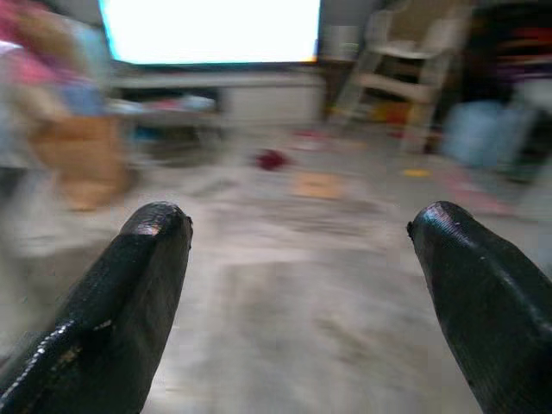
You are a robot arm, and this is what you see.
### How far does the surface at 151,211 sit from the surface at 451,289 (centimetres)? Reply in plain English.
The estimated distance from the surface at 151,211 to the surface at 451,289 is 7.5 cm.

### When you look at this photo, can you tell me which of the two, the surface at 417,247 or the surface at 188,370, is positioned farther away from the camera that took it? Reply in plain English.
From the camera's viewpoint, the farther of the surface at 417,247 and the surface at 188,370 is the surface at 188,370.

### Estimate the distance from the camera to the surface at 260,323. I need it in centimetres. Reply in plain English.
From the viewpoint of this photo, the surface at 260,323 is 102.0 cm away.

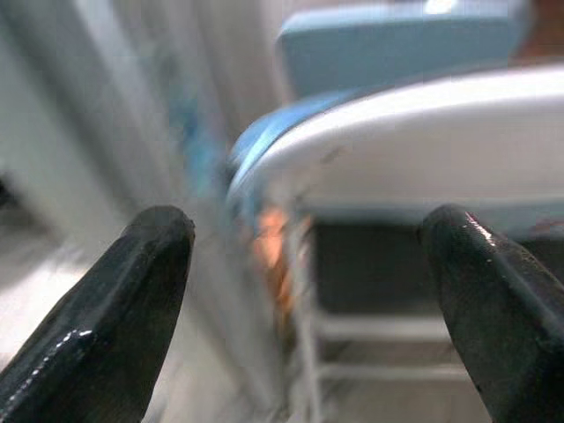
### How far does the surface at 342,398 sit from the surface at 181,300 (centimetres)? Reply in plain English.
The estimated distance from the surface at 342,398 to the surface at 181,300 is 86.4 cm.

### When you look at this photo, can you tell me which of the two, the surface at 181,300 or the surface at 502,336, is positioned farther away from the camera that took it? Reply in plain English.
From the camera's viewpoint, the farther of the surface at 181,300 and the surface at 502,336 is the surface at 181,300.

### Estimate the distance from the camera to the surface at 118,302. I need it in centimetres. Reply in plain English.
From the viewpoint of this photo, the surface at 118,302 is 6.2 cm away.

